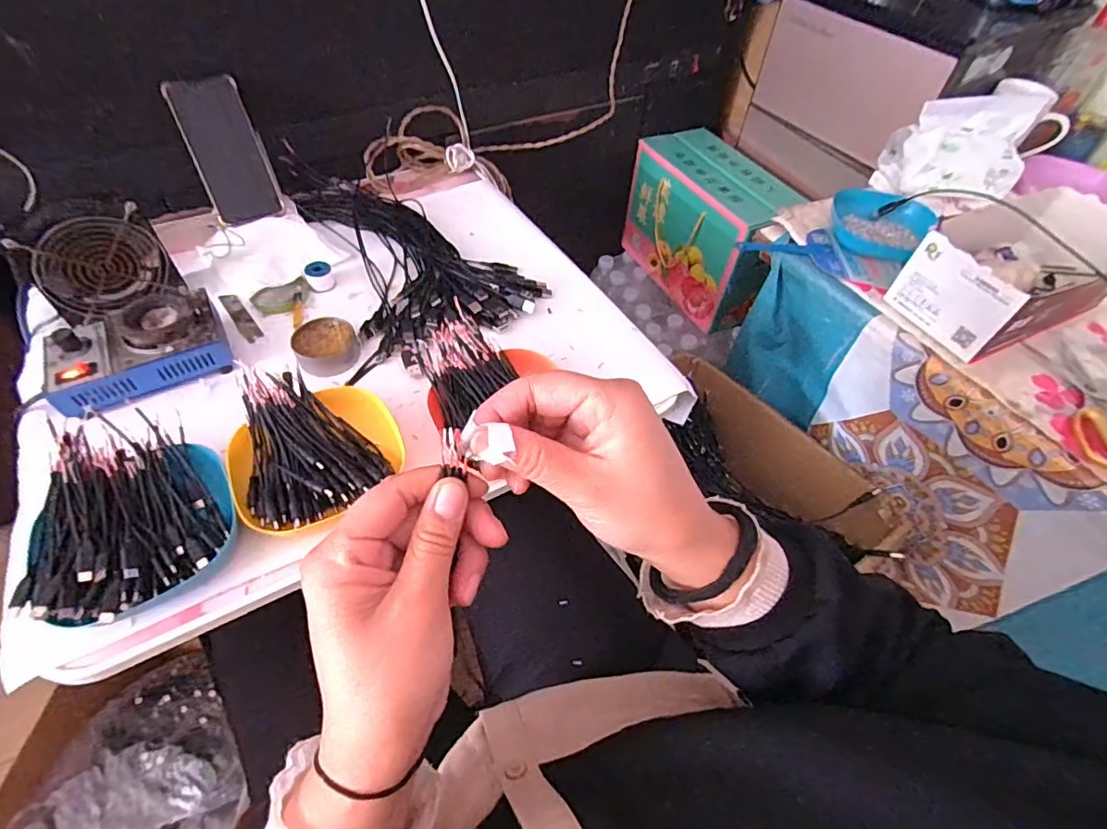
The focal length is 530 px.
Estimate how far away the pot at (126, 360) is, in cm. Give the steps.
Edge pixels: (42, 387), (223, 325)
Real span ≈ 18.7 cm
Span in the image = √((223 - 42)² + (387 - 325)²) = 191 px
Distance from the camera = focal length · real span / span in the image = 530 · 18.7 / 191 = 51.9 cm
